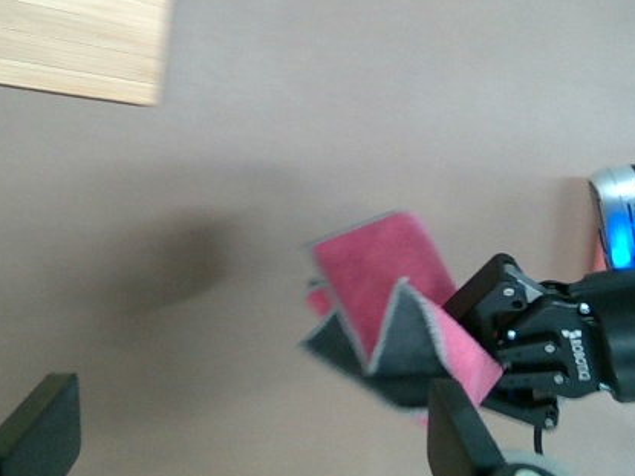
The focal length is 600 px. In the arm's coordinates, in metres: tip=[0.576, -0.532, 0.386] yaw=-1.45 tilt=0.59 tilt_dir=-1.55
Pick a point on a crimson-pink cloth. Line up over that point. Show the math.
Crimson-pink cloth: pixel (387, 253)
Where the gripper would land: (15, 212)
Offset right in the picture ≈ 0.191 m
Offset up in the picture ≈ -0.016 m
Picture right, in the arm's axes = (cos(yaw), sin(yaw)) = (cos(-1.45), sin(-1.45)) = (0.121, -0.993)
Picture up, in the arm's axes = (-sin(yaw), cos(yaw)) = (0.993, 0.121)
Move = offset right · picture right + offset up · picture up = 0.191 · (0.121, -0.993) + (-0.016) · (0.993, 0.121) = (0.007, -0.192) m
Target = tip + move = (0.576, -0.532) + (0.007, -0.192) = (0.583, -0.724) m
Distance to move = √(0.007² + (-0.192)²) = 0.192 m
Lined up already (within 0.02 m)? 0.192 ≥ 0.02, so no
